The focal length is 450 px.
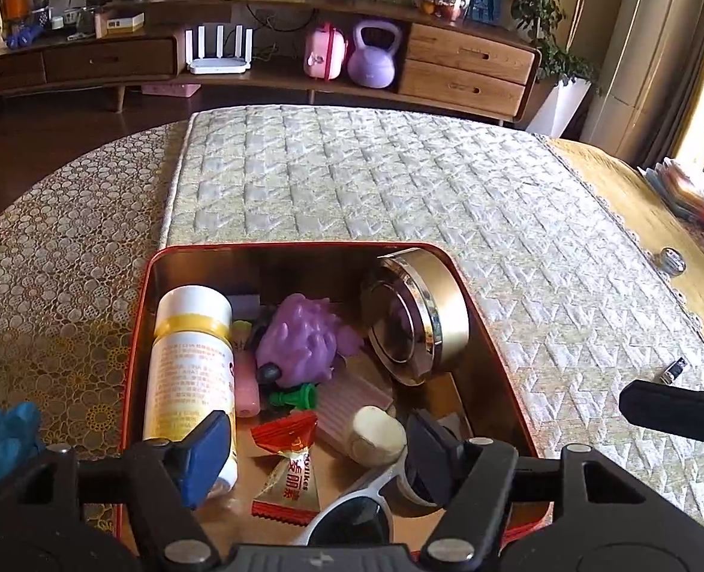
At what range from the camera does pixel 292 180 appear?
16.85 inches

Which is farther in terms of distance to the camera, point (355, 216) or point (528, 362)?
point (355, 216)

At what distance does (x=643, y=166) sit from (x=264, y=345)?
2008 millimetres

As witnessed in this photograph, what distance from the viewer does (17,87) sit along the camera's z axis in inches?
53.00

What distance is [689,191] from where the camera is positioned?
0.58 m

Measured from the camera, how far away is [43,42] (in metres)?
1.29

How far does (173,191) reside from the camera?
1.273ft

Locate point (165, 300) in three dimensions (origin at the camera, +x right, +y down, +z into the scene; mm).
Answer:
(-103, 7, 233)

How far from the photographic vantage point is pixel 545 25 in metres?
1.50

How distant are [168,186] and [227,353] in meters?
0.25

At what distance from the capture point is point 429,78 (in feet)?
5.07

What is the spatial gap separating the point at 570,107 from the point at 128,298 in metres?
1.90

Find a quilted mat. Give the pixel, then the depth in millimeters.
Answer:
(445,201), 445 millimeters

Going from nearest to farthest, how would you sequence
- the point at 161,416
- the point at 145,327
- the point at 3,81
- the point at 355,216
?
the point at 161,416, the point at 145,327, the point at 355,216, the point at 3,81

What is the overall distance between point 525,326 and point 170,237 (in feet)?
0.95

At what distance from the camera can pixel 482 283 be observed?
36.2 centimetres

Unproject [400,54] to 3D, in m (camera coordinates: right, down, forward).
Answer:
(0.190, -0.862, 1.510)

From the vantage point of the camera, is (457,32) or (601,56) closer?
(457,32)
